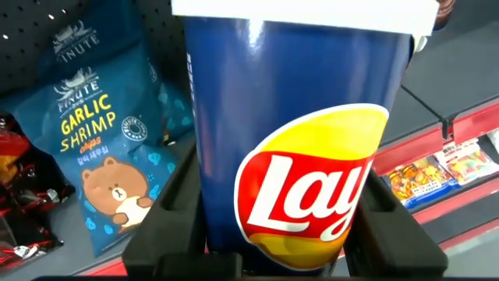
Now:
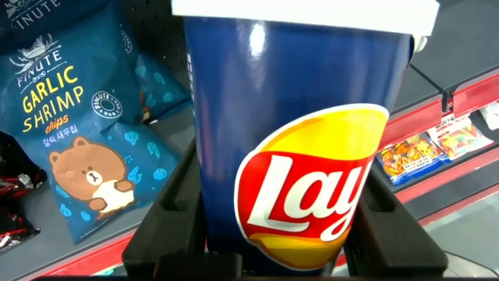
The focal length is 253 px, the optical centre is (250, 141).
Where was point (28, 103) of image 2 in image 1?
[66, 126]
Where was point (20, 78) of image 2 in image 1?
[61, 104]
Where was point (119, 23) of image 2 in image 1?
[147, 56]
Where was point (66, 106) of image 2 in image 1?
[100, 129]
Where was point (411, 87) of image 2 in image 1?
[411, 115]
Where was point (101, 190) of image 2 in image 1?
[124, 206]
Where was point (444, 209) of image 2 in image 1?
[458, 236]
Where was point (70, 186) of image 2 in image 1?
[97, 201]
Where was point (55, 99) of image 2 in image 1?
[90, 123]
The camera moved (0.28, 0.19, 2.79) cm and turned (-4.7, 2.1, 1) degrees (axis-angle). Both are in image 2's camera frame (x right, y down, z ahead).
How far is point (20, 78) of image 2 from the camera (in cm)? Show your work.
Same point in image 1: (61, 104)
Lens distortion: small
Without the rotation = (61, 104) rotated by (4.7, -2.1, -1) degrees = (42, 85)
Parallax in x = 42 − 20 = 22 px
Pixels from centre = 42 − 250 = -208 px
Depth = (focal length × move right − pixels from centre × move ahead) ÷ parallax = (253 × 0.28 − (-208) × 2.79) ÷ 22 = (70.84 − (-580.32)) ÷ 22 = 651.16 ÷ 22 = 29.6 cm
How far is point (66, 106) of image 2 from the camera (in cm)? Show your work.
Same point in image 1: (100, 129)
Lens distortion: small
Without the rotation = (100, 129) rotated by (4.7, -2.1, -1) degrees = (86, 110)
Parallax in x = 86 − 66 = 20 px
Pixels from centre = 86 − 250 = -164 px
Depth = (focal length × move right − pixels from centre × move ahead) ÷ parallax = (253 × 0.28 − (-164) × 2.79) ÷ 20 = (70.84 − (-457.56)) ÷ 20 = 528.4 ÷ 20 = 26.4 cm
